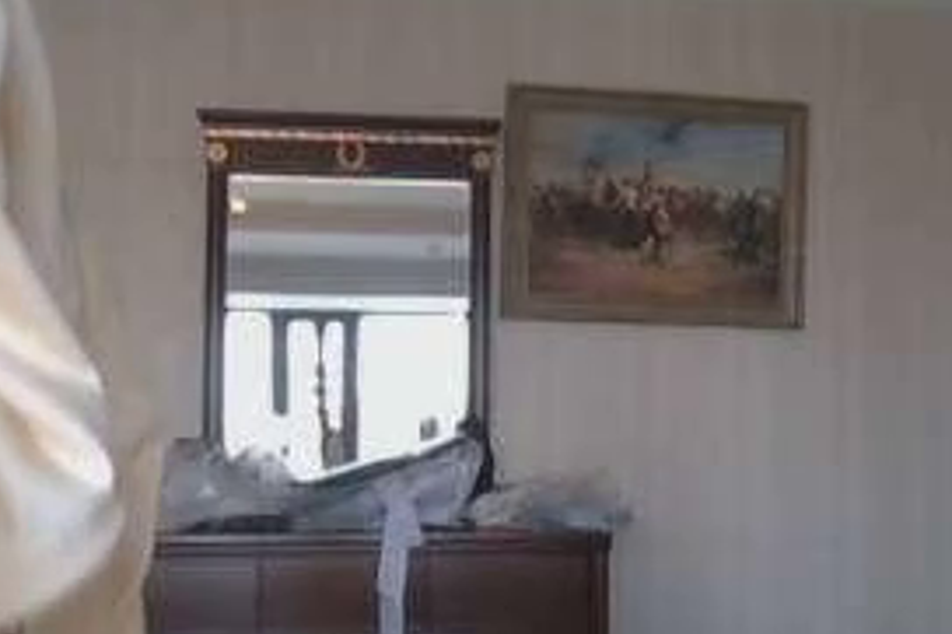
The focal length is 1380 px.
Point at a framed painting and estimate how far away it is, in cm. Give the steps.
Location: (652, 211)
Edge pixels: (506, 201), (803, 213)
Apparent span = sqrt((803 - 506)^2 + (213 - 201)^2) = 297 px
Actual span ≈ 80.4 cm
Depth = focal length * actual span / apparent span = 1380 * 80.4 / 297 = 373.6 cm
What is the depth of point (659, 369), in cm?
365.1
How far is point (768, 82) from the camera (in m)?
3.747
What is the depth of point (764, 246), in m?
3.712
